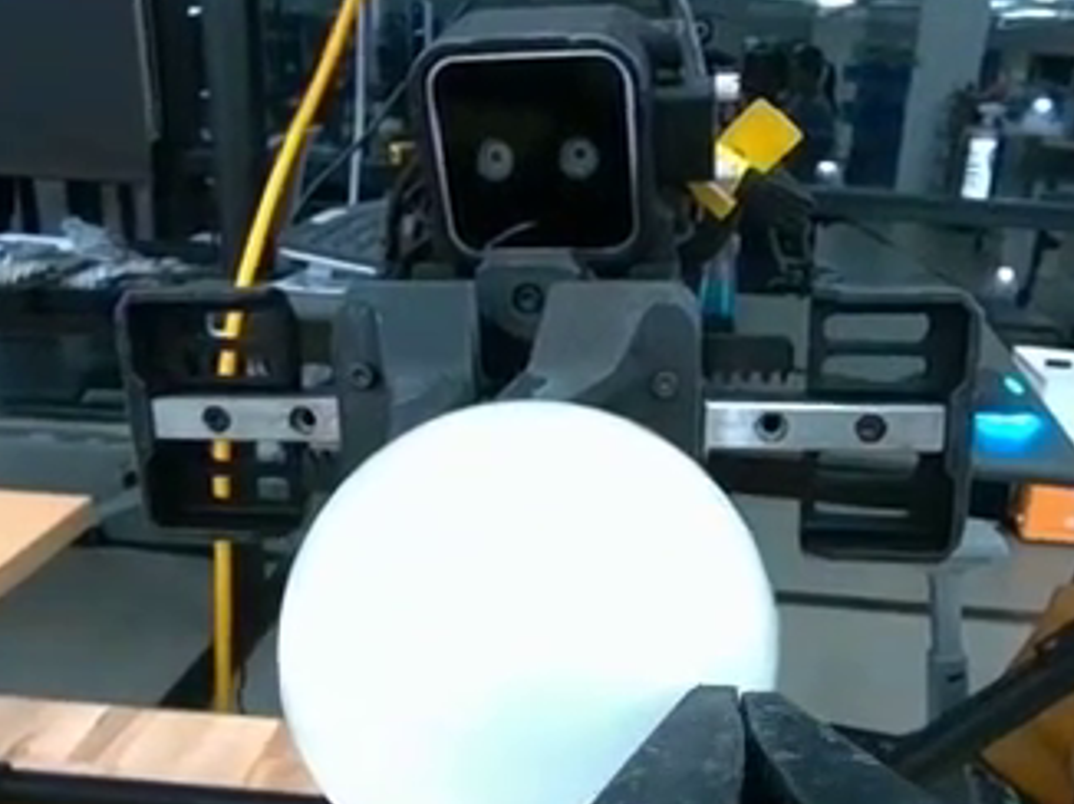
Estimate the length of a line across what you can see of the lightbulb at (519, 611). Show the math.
Real size ≈ 5.6 cm
Edge pixels: (315, 770), (700, 471)
Apparent size = √((700 - 315)² + (770 - 471)²) = 487 px
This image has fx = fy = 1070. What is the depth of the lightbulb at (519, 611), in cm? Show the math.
Distance from the camera = focal length · real size / apparent size = 1070 · 5.6 / 487 = 12.3 cm
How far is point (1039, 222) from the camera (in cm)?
352.4
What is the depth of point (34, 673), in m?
2.105
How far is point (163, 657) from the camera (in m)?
2.203
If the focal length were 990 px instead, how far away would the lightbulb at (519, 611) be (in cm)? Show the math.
Distance from the camera = focal length · real size / apparent size = 990 · 5.6 / 487 = 11.4 cm
